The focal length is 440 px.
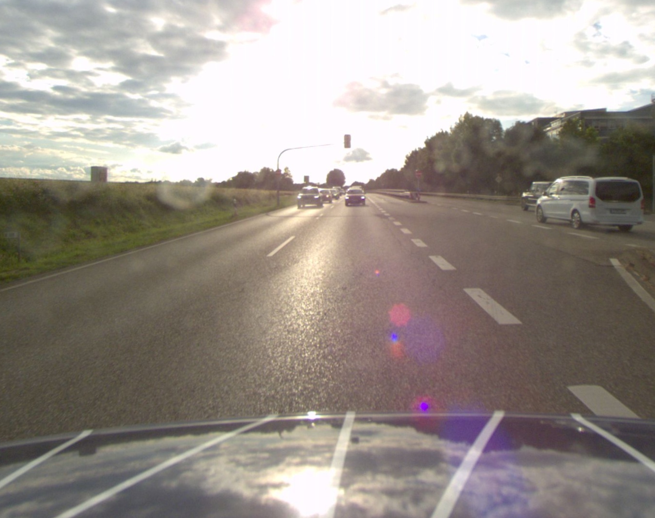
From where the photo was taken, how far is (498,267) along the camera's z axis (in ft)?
28.4

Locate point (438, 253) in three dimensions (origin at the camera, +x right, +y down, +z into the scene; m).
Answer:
(2.75, -0.17, 10.64)

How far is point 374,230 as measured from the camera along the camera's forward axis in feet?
54.1

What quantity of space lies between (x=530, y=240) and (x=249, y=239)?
8771 mm

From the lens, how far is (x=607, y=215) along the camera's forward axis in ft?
43.7

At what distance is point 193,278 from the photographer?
8.64 metres

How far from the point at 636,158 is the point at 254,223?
4599cm

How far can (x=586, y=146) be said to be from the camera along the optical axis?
173 feet

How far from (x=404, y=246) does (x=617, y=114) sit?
254ft

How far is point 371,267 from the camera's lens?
9140 mm

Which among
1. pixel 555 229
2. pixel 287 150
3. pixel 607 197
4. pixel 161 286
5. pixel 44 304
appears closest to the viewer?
pixel 44 304

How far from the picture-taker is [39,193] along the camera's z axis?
15.6 meters

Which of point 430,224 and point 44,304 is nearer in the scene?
point 44,304

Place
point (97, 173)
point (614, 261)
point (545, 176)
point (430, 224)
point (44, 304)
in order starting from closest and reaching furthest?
1. point (44, 304)
2. point (614, 261)
3. point (430, 224)
4. point (97, 173)
5. point (545, 176)

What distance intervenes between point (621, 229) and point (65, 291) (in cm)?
1474

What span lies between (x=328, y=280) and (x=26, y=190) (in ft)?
43.2

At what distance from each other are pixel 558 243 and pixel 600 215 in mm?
2992

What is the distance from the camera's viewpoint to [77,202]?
17.8 meters

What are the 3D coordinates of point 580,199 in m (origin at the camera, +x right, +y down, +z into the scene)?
(8.93, -2.10, 14.80)

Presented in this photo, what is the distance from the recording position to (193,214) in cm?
2695

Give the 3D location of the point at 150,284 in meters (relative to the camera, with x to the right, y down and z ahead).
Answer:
(-3.19, 0.40, 8.38)

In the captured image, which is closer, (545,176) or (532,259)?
(532,259)
